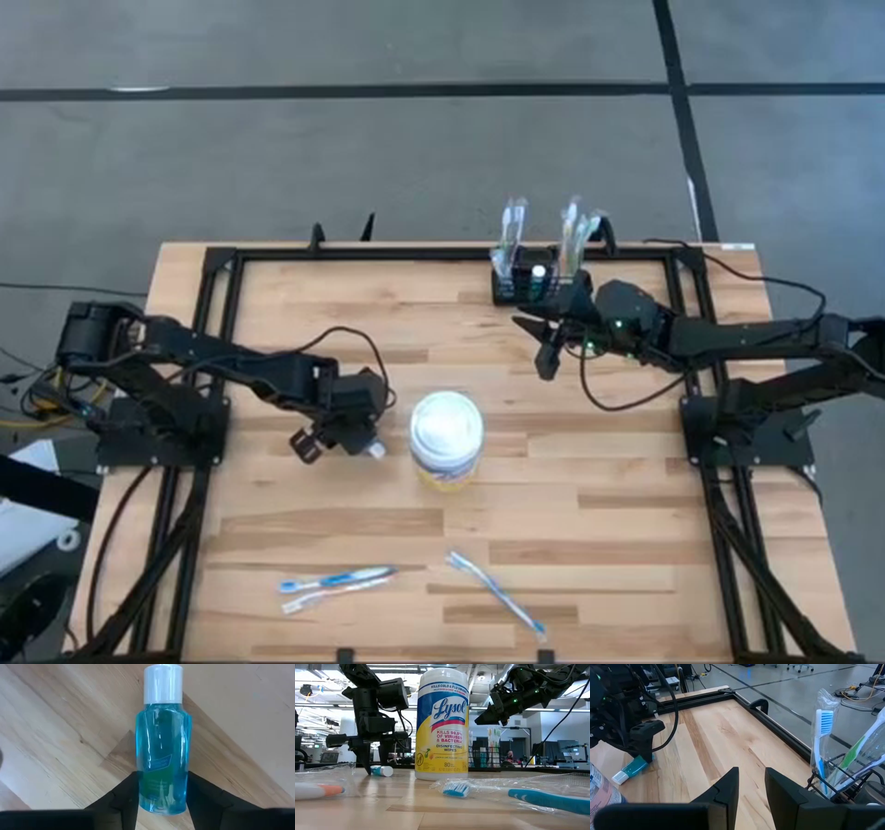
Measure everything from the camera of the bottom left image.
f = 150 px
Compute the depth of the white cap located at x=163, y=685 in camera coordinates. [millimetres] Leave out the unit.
83
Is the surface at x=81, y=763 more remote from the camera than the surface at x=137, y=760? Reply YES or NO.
YES
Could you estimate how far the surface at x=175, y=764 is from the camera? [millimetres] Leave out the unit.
87
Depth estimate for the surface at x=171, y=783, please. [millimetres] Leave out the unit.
89
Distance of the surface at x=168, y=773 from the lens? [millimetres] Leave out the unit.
88
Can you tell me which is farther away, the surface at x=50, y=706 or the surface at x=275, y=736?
surface at x=50, y=706
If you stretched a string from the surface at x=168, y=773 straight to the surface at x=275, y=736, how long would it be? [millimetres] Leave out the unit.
69
